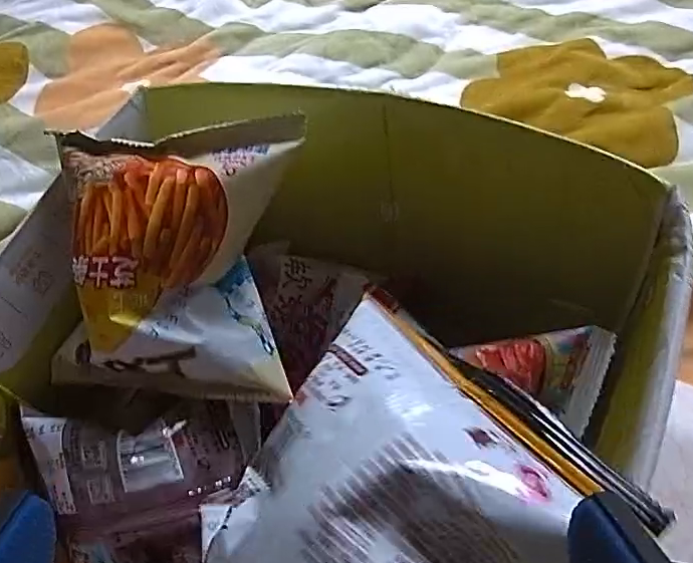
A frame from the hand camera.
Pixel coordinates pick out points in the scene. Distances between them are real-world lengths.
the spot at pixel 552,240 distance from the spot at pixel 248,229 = 12 cm
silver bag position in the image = 386,523
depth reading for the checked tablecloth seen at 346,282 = Not in frame
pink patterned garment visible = No
